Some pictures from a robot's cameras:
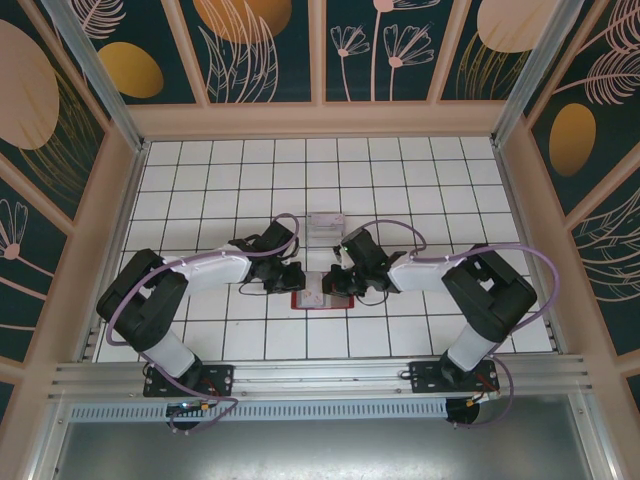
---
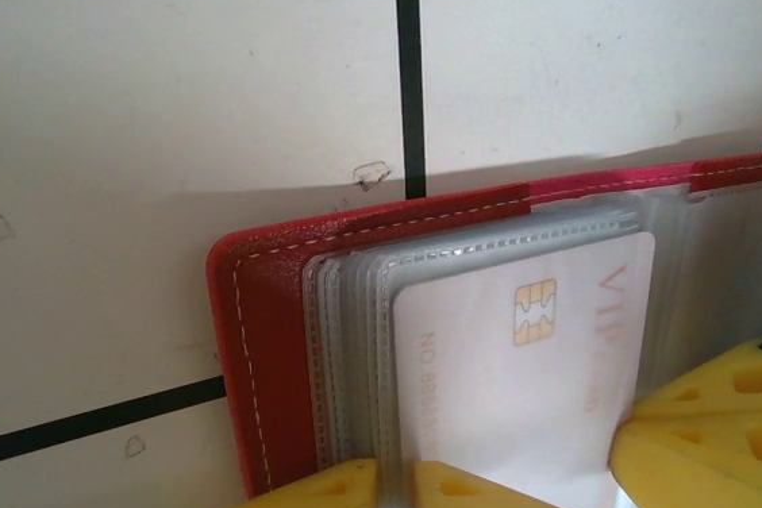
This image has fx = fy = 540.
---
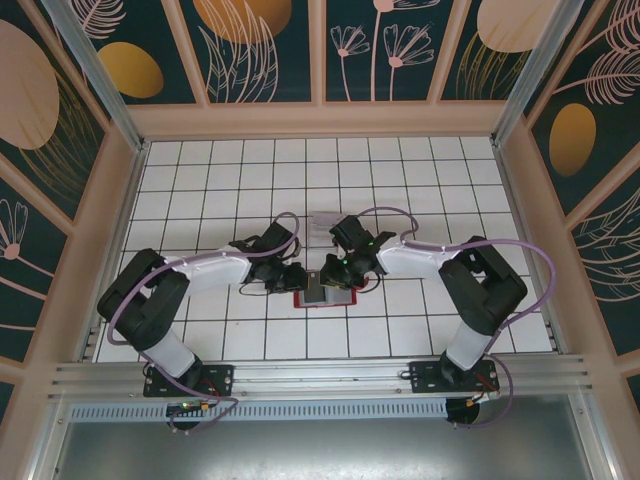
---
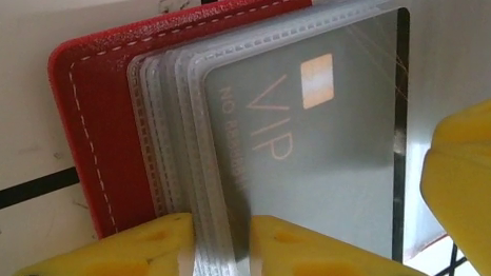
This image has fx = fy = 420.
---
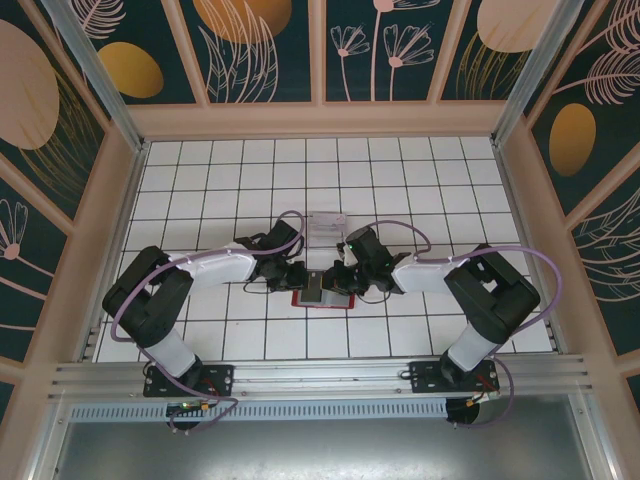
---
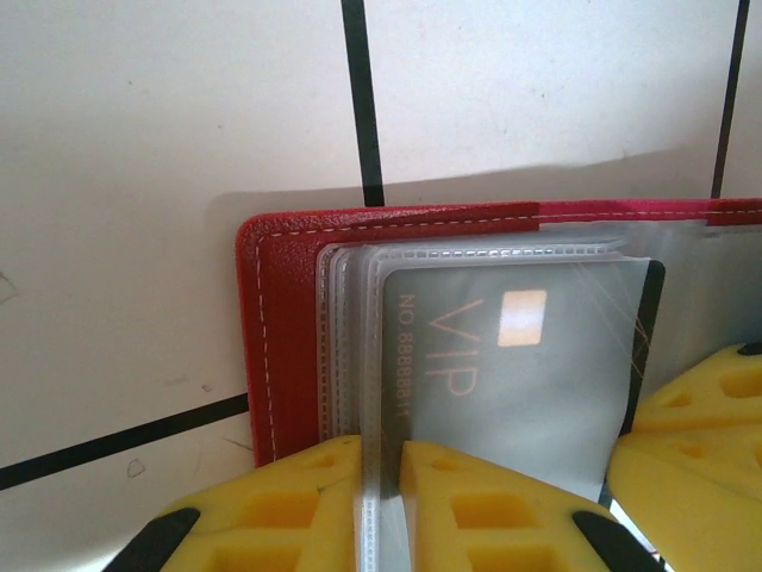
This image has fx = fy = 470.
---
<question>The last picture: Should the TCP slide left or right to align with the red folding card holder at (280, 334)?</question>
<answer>left</answer>
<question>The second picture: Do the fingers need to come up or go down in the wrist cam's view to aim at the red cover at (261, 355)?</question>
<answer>up</answer>
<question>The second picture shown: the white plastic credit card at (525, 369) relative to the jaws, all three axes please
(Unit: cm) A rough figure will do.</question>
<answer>2 to the right, 2 up, 1 forward</answer>
